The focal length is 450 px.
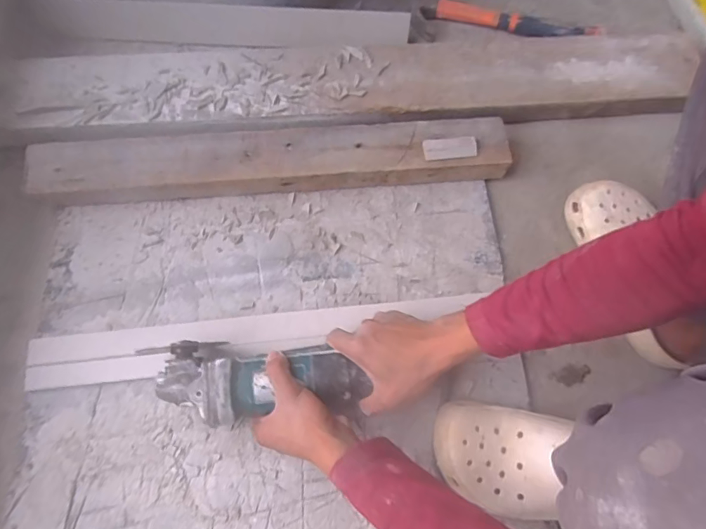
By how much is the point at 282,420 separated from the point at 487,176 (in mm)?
435

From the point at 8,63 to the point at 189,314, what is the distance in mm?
440

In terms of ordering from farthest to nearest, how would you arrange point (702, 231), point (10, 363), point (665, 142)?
point (665, 142) → point (10, 363) → point (702, 231)

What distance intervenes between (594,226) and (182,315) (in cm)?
54.9

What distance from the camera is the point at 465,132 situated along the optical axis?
0.64 meters

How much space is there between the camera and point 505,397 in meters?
0.56

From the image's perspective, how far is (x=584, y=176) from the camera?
2.226 ft

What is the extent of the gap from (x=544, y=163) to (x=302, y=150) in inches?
14.20

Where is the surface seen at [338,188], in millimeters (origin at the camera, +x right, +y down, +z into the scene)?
(-21, -108, 645)

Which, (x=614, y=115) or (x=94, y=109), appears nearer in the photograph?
(x=94, y=109)

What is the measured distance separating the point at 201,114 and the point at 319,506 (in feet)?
1.71

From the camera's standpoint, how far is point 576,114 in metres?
0.70

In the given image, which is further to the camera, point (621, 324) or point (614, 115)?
point (614, 115)

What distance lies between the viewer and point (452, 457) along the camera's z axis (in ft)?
1.61

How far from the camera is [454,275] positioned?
2.025 feet

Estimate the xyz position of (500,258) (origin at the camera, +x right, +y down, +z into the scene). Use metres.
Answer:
(0.201, -0.008, 0.630)

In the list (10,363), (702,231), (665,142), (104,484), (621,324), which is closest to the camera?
(702,231)

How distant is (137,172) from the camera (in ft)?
1.95

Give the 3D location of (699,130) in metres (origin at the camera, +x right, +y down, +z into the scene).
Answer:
(0.313, -0.122, 0.421)

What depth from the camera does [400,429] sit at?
0.54 meters

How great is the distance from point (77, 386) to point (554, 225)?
0.66 m

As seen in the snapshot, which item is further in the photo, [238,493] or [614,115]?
[614,115]

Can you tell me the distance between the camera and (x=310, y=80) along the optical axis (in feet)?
2.13
